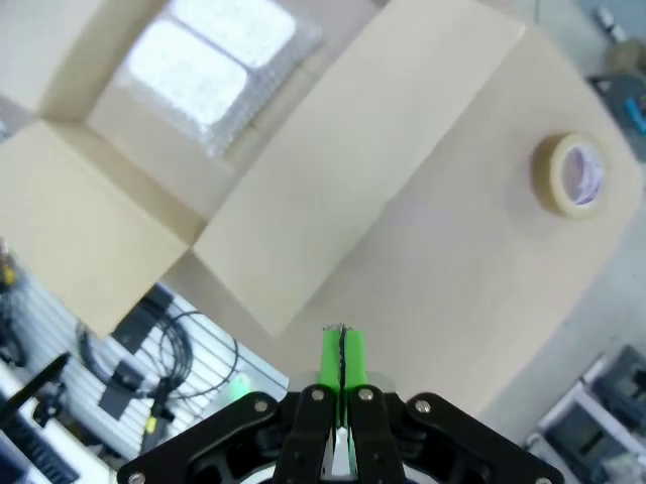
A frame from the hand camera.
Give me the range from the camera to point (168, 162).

40.9 cm

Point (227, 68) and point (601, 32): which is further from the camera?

point (601, 32)

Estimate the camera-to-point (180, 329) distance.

60.4 cm

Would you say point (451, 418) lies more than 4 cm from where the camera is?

yes

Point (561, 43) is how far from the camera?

118.5 cm

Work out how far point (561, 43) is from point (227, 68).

159.7 cm

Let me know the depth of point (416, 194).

42.7 cm

